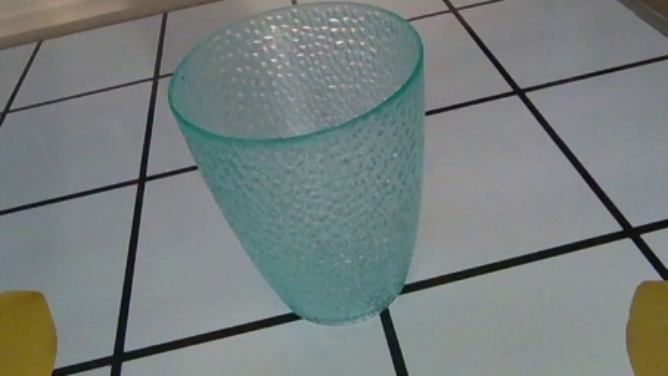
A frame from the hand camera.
Operator: What depth would a depth sensor at the camera report for the translucent teal cup? Tell me briefly.
Robot: Roughly 0.148 m.
Operator: The translucent teal cup, left or right of the fingertips, and how much? Tell me briefly.
Robot: Maybe 0.008 m to the left.
